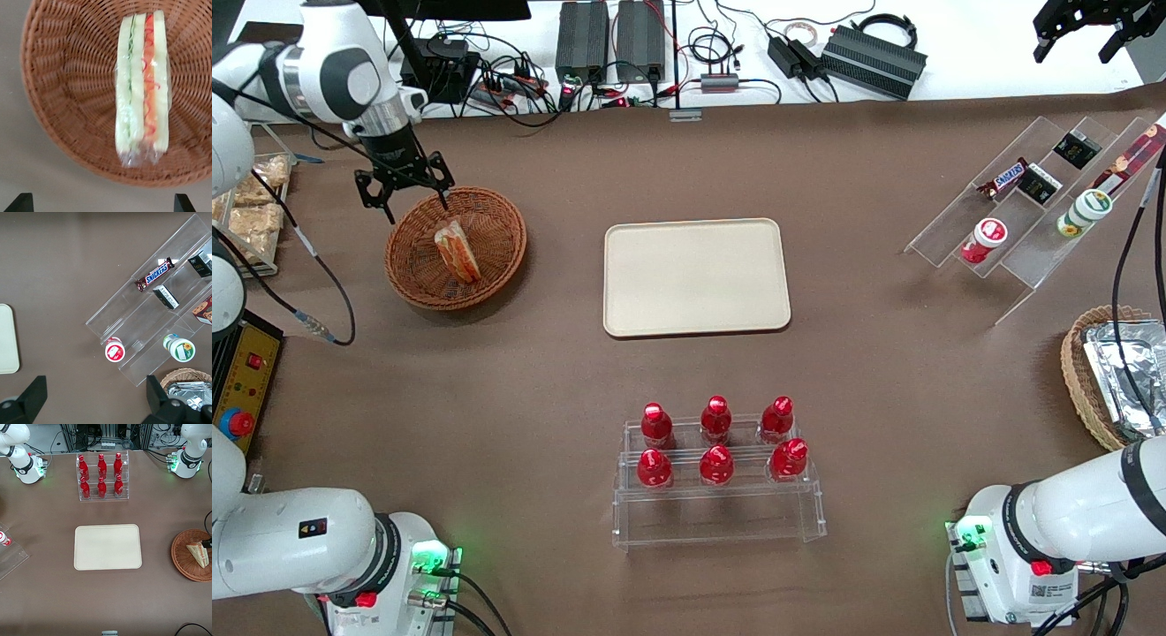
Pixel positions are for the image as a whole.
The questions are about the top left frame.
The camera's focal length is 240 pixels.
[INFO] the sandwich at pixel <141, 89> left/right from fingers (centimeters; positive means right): 3.0
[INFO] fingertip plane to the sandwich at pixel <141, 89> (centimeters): 7.5
